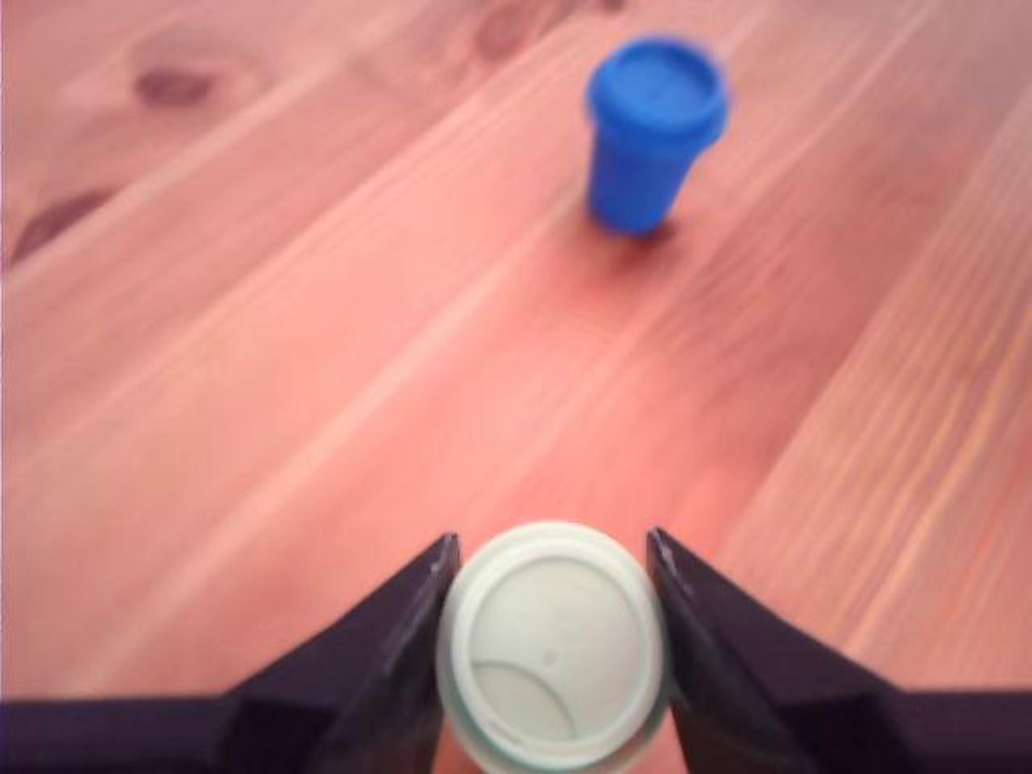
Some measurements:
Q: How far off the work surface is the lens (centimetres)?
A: 16.6 cm
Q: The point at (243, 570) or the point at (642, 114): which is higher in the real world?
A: the point at (642, 114)
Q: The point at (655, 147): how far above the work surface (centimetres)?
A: 3.8 cm
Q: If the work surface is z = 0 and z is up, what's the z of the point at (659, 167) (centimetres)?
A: 3.1 cm
